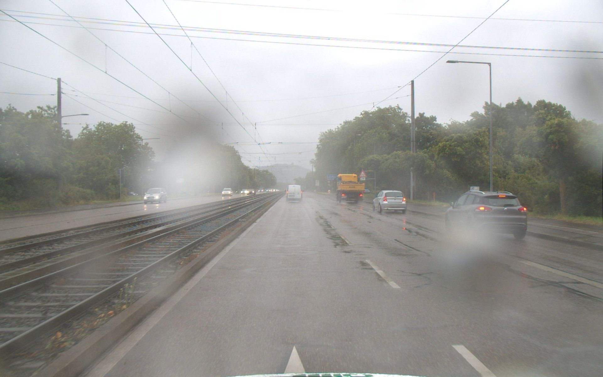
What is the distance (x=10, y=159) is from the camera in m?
38.2

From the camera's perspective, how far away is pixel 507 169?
3770cm

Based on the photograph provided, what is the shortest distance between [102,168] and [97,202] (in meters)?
6.58

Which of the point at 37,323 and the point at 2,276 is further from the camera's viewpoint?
the point at 2,276

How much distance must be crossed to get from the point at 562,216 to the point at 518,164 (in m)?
16.3

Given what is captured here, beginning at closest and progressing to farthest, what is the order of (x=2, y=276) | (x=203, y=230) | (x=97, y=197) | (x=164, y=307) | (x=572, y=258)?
(x=164, y=307) → (x=2, y=276) → (x=572, y=258) → (x=203, y=230) → (x=97, y=197)

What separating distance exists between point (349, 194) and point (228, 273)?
144 ft

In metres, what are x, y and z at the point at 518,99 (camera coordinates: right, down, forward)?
(28.40, -10.98, 67.97)

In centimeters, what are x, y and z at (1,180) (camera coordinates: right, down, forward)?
(-2303, -36, 3823)

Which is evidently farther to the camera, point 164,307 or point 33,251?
point 33,251

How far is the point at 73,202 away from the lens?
4811cm

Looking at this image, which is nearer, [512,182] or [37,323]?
[37,323]

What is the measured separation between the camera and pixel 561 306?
675 centimetres

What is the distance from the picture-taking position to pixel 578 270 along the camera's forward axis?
382 inches

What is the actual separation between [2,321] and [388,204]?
87.0 ft

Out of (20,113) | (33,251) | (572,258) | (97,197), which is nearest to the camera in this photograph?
(572,258)

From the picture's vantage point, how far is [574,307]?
6736 millimetres

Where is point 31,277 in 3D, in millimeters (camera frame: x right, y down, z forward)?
(-4985, 1591, 9206)

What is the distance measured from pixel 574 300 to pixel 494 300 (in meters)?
1.11

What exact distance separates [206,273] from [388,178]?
179ft

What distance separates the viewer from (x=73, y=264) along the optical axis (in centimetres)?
1113

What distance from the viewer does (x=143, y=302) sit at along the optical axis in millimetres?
6396

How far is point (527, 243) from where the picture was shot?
1457cm
